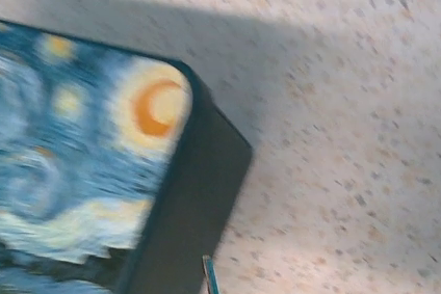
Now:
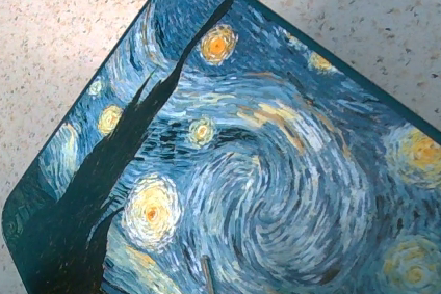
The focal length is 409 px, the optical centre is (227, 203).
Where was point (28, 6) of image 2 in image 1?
out of view
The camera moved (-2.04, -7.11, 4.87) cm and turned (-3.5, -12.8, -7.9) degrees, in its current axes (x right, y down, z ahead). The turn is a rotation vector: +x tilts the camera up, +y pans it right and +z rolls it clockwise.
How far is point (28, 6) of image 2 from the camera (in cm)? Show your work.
Same point in image 1: out of view, so can't triangulate
Depth ≈ 32.6 cm
